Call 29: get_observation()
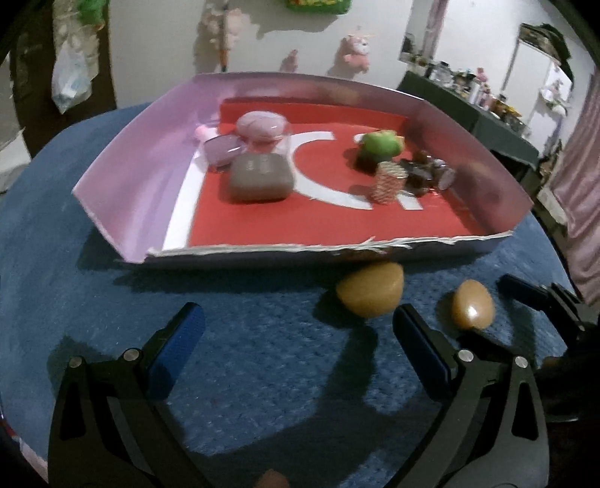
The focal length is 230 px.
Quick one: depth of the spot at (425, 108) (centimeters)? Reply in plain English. Around 25.2cm.
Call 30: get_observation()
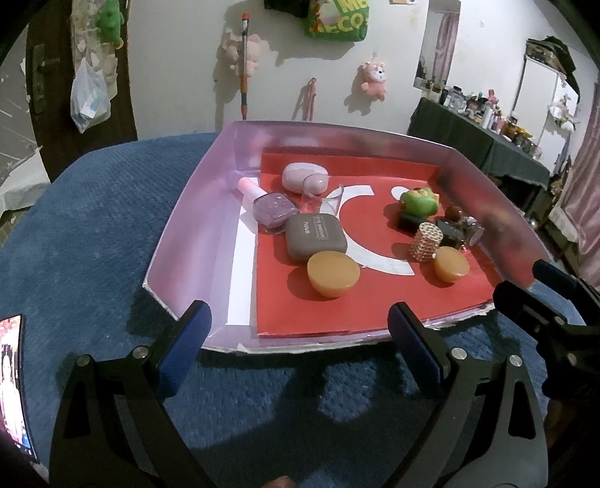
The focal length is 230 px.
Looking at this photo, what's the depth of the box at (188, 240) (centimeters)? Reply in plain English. I'd estimate 13.5cm.
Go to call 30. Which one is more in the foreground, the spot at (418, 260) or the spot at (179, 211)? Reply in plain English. That would be the spot at (179, 211).
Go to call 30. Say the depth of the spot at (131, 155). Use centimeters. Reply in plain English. 31.6cm, roughly.
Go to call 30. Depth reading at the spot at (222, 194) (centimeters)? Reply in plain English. 21.9cm or so.
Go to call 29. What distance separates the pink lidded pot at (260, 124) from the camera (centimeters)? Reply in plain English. Looks like 21.4cm.
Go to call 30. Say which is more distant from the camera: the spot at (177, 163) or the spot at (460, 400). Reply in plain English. The spot at (177, 163) is farther.
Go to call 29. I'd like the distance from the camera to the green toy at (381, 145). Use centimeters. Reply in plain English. About 20.9cm.
